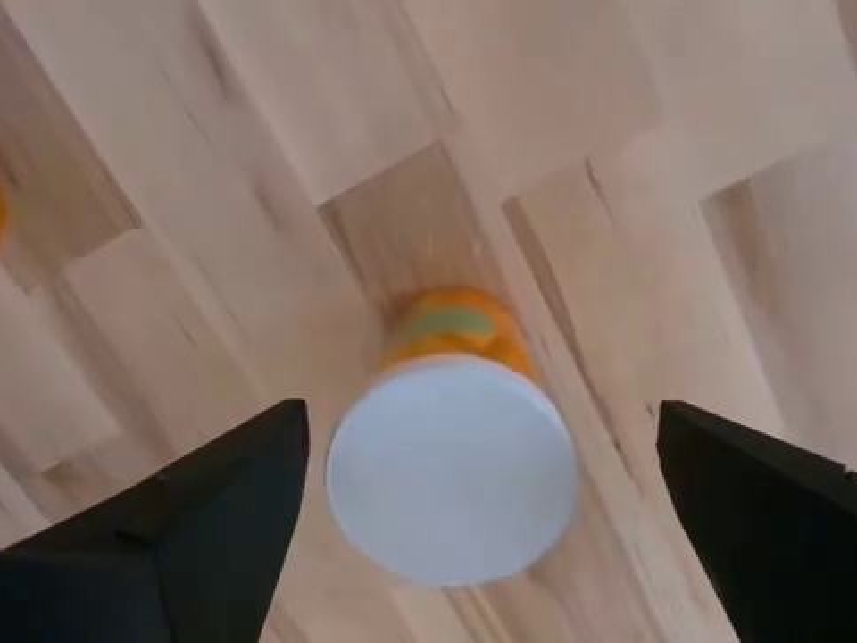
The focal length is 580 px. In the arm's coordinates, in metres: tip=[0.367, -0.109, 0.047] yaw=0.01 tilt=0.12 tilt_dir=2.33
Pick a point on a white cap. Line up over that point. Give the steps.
White cap: pixel (452, 472)
Going straight down, the gripper lands at: (492, 422)
Error right in the image: about -0.007 m
Error up in the image: about -0.005 m
Image right, in the arm's axes = (cos(yaw), sin(yaw)) = (cos(0.01), sin(0.01)) = (1.000, 0.010)
Image up, in the arm's axes = (-sin(yaw), cos(yaw)) = (-0.010, 1.000)
Move = error right * image right + error up * image up = -0.007 * (1.000, 0.010) + (-0.005) * (-0.010, 1.000) = (-0.007, -0.005) m
New position = tip + move = (0.367, -0.109) + (-0.007, -0.005) = (0.360, -0.114) m
Distance to move = sqrt((-0.007)^2 + (-0.005)^2) = 0.009 m
Lined up before moving (within 0.02 m)? 0.009 < 0.02, so yes
